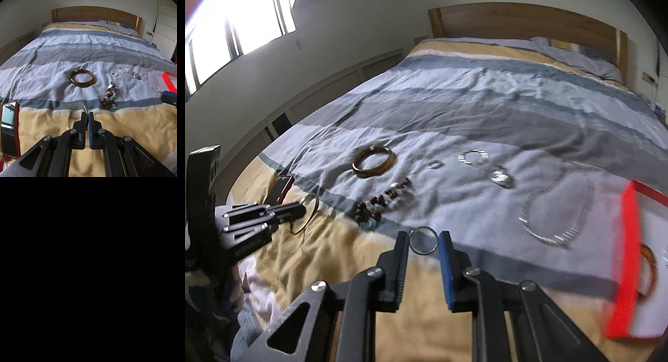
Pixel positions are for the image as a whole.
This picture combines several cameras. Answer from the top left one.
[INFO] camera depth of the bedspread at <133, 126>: 15.5 cm
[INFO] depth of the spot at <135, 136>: 13.8 cm
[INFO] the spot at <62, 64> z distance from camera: 29.9 cm
